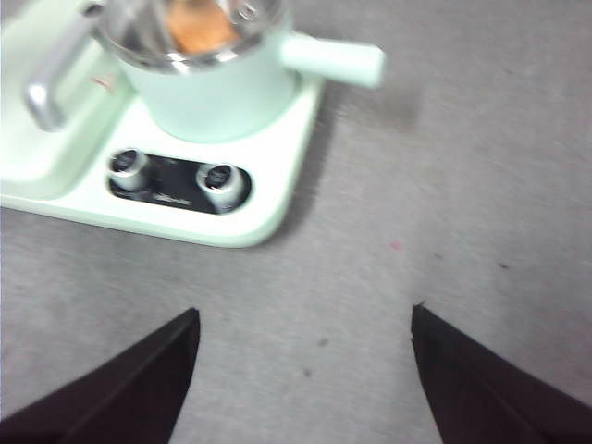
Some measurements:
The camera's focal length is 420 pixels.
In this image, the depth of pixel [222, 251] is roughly 0.387 metres.
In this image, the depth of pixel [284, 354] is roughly 0.332 metres.
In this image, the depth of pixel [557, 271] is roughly 0.345 metres.
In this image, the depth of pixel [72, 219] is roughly 0.383 metres.
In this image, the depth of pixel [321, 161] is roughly 0.432 metres.
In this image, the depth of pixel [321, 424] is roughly 0.303 metres.
